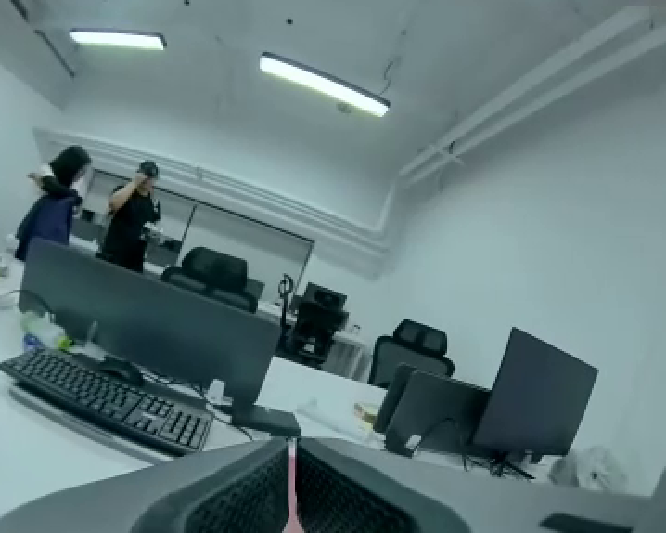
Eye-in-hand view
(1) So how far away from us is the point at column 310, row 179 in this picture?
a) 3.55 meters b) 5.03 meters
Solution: a)
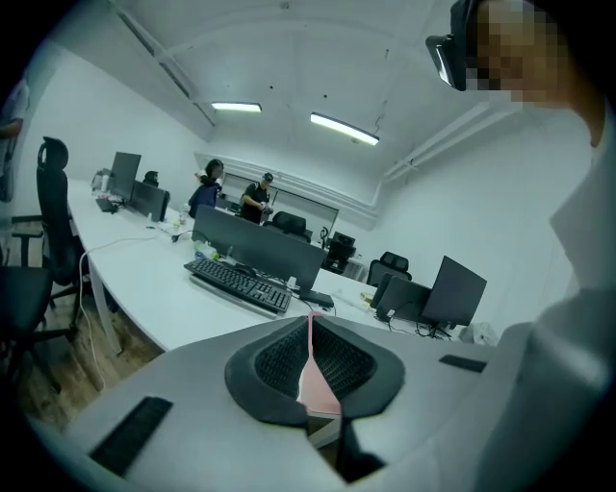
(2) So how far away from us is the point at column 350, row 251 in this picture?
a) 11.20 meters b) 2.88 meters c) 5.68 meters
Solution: b)
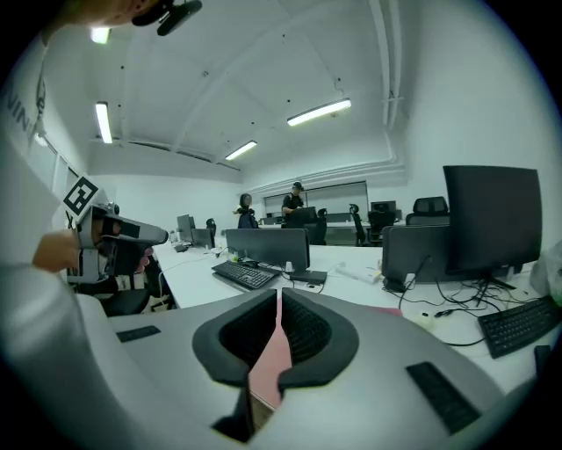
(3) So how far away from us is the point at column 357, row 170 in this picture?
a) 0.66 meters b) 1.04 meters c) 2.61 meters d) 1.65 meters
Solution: c)
